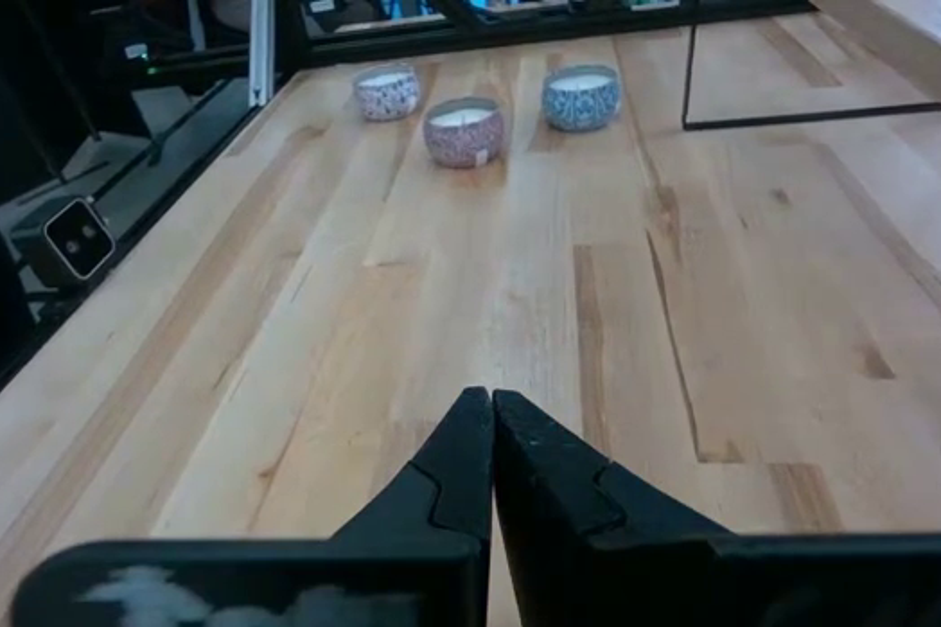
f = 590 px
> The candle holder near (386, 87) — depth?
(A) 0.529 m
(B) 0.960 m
(A) 0.529 m
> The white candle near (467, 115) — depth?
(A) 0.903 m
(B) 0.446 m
(B) 0.446 m
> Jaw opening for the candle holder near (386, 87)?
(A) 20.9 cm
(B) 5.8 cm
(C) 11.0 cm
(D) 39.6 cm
(B) 5.8 cm
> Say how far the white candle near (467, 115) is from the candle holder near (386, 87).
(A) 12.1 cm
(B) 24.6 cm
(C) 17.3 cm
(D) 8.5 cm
(A) 12.1 cm
